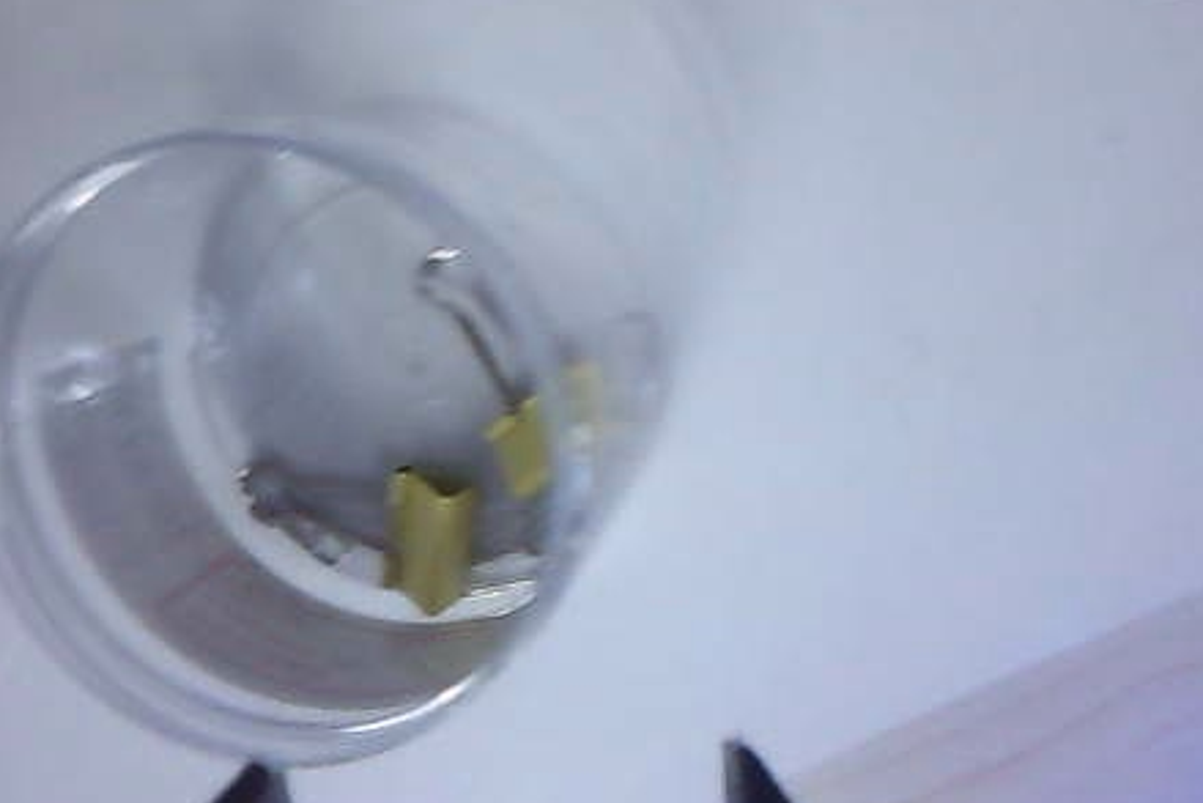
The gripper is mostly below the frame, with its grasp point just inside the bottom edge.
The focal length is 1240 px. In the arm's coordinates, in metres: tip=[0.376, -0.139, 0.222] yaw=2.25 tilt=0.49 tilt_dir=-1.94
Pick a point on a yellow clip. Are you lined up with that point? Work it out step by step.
Yellow clip: at (428, 522)
Going straight down, the gripper lands at: (772, 435)
Gap right in the picture ≈ -0.065 m
Gap up in the picture ≈ -0.020 m
Picture right, in the arm's axes = (cos(yaw), sin(yaw)) = (cos(2.25), sin(2.25)) = (-0.628, 0.778)
Picture up, in the arm's axes = (-sin(yaw), cos(yaw)) = (-0.778, -0.628)
Move = gap right × picture right + gap up × picture up = -0.065 × (-0.628, 0.778) + (-0.020) × (-0.778, -0.628) = (0.056, -0.038) m
New position = tip + move = (0.376, -0.139) + (0.056, -0.038) = (0.432, -0.177) m
Distance to move = √(0.056² + (-0.038)²) = 0.068 m
Lined up (within 0.02 m)? 0.068 ≥ 0.02, so no
